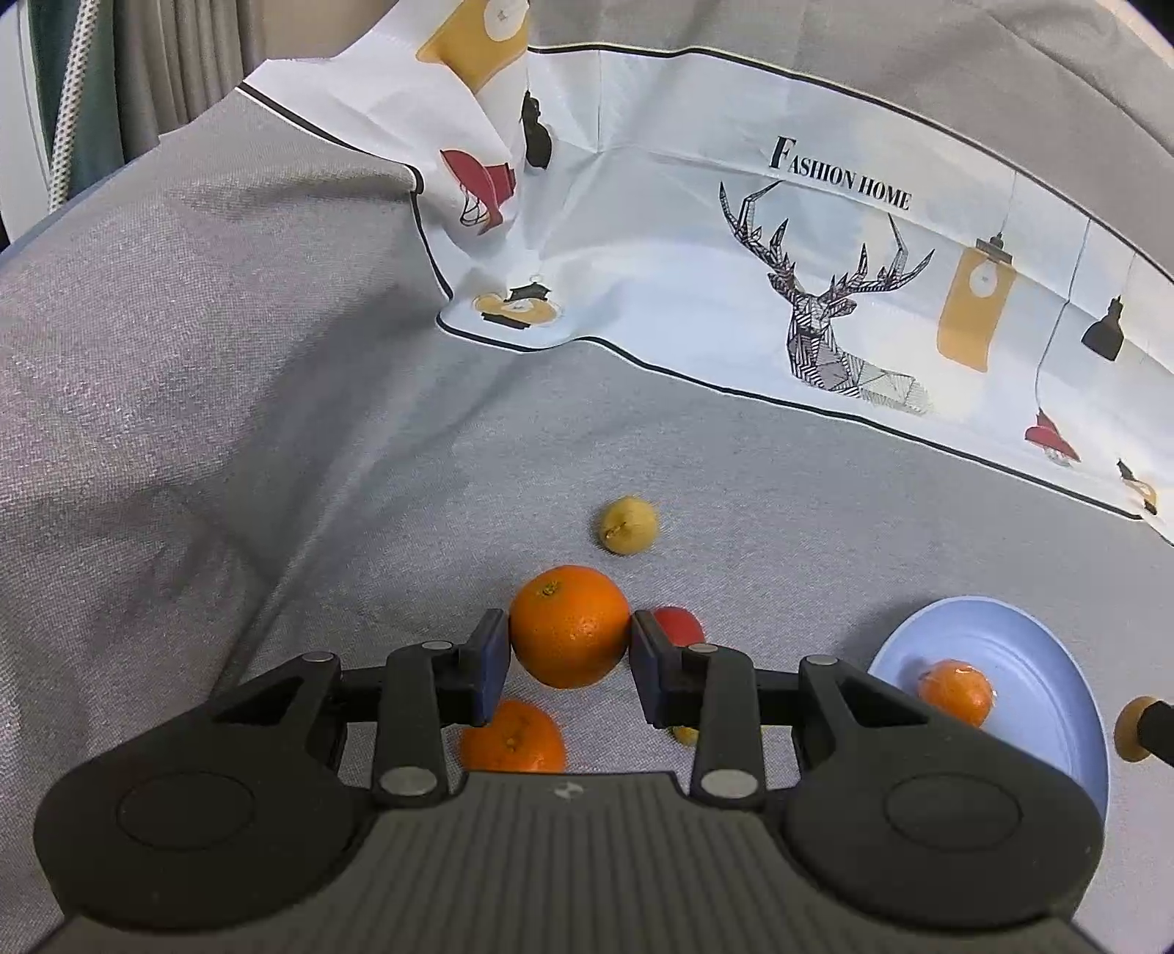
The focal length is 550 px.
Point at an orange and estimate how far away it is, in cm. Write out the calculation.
Pixel: (569, 617)
Endpoints: (569, 566), (569, 687)
Span in the image = 687 - 566 = 121 px
True span ≈ 3.4 cm
Distance = focal length × true span / span in the image = 550 × 3.4 / 121 = 15.5 cm
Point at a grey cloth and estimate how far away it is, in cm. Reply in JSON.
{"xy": [254, 459], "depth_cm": 18.5}
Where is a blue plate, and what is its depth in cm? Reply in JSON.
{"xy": [1029, 660], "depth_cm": 22.4}
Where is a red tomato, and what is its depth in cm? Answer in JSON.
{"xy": [682, 624], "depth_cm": 21.8}
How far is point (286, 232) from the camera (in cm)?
18.4
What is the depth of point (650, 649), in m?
0.120
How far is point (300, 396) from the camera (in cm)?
20.7
